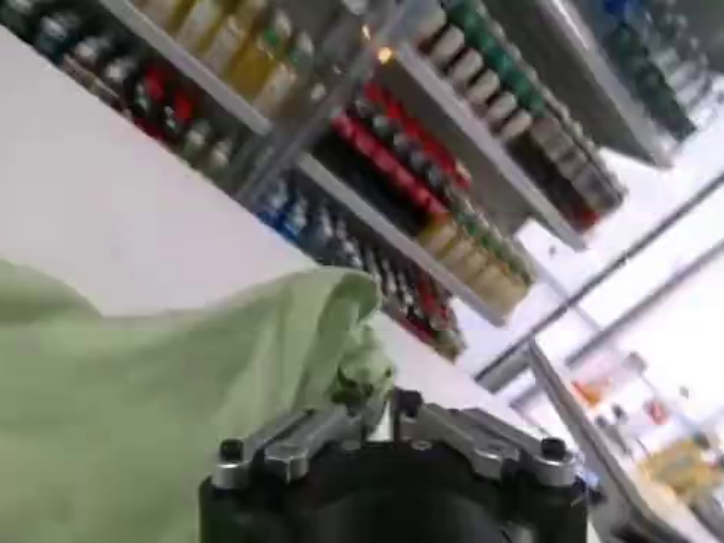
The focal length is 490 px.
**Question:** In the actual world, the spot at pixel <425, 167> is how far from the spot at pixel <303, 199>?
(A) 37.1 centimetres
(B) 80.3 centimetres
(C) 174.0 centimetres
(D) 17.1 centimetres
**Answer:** A

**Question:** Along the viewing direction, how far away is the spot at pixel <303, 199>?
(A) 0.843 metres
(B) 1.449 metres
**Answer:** B

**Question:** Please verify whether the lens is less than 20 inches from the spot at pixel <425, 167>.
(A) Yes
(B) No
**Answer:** B

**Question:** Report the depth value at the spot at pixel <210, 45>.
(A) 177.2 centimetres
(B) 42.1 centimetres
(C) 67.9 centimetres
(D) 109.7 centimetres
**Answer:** D

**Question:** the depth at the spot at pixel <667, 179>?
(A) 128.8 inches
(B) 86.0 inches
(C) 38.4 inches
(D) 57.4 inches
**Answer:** B

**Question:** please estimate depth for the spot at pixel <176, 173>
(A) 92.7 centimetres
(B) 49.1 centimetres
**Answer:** B

